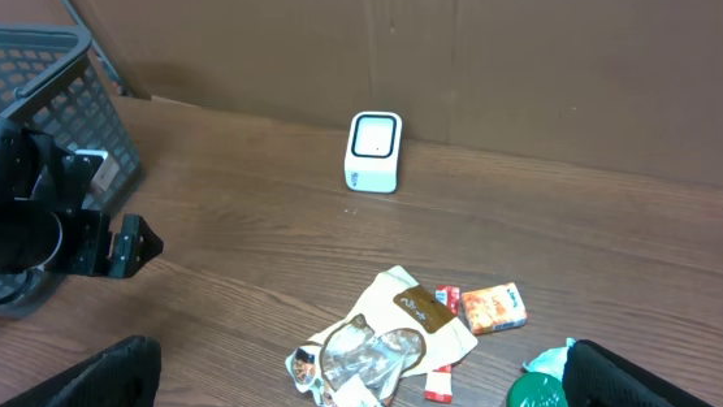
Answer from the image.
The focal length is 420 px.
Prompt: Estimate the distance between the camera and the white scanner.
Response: 71.4 centimetres

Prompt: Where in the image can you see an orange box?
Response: (x=490, y=307)

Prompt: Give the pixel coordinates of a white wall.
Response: no white wall visible

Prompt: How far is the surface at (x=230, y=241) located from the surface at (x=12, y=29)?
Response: 49.9 centimetres

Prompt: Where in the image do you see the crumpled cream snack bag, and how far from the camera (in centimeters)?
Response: (x=381, y=350), 54.0 centimetres

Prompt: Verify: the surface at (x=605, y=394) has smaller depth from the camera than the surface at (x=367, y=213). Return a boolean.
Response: true

